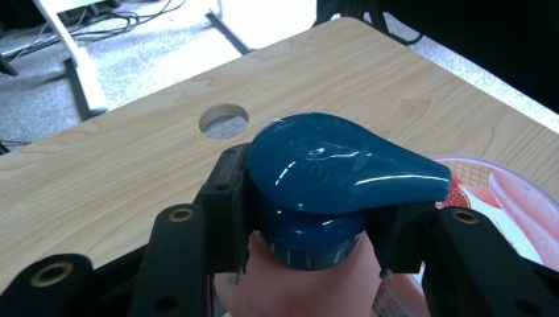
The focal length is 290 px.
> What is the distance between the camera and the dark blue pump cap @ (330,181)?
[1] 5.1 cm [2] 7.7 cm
2
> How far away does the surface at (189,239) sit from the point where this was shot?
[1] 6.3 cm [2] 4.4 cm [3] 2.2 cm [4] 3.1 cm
1
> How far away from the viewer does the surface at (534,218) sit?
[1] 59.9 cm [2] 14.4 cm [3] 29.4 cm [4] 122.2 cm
2
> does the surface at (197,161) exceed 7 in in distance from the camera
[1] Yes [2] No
1
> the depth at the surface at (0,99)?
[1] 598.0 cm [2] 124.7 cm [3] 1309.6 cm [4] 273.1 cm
2
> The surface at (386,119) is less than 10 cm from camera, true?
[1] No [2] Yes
1
